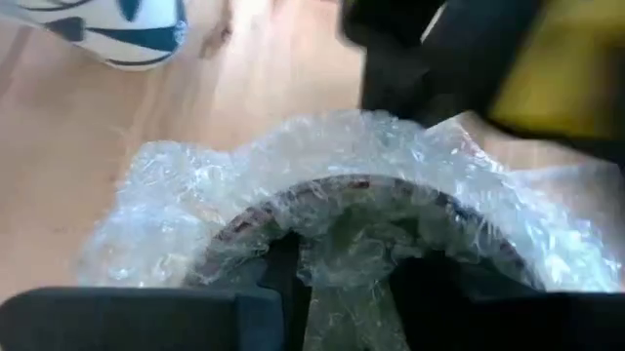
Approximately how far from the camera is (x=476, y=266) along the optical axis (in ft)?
0.227

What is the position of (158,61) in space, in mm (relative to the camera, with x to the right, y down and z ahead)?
(-97, -72, 194)

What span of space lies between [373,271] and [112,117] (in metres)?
0.185

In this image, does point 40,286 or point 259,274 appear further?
point 40,286

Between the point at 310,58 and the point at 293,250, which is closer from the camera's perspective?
the point at 293,250

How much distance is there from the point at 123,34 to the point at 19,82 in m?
0.097

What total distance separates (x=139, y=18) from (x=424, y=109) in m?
0.148

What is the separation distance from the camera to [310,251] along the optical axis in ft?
0.275

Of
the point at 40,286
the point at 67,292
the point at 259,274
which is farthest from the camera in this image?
the point at 40,286

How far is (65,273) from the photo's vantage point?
173 millimetres

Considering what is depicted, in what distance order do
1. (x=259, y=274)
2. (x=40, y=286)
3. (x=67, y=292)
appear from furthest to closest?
(x=40, y=286)
(x=259, y=274)
(x=67, y=292)

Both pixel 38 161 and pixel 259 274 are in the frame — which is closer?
pixel 259 274

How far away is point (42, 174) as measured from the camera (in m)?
0.186

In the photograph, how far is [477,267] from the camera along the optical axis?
6.8cm

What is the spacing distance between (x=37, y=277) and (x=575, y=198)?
1.000ft

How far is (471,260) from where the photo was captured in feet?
0.247

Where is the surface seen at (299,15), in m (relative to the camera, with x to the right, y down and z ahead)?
(-0.011, -0.107, 0.206)

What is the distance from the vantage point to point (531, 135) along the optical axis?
7.0 cm

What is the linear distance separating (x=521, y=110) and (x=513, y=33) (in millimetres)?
16

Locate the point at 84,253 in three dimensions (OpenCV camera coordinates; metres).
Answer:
(-0.129, 0.042, 0.175)

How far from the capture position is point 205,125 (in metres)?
0.190

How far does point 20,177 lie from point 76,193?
0.121 ft

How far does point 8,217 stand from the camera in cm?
18.1
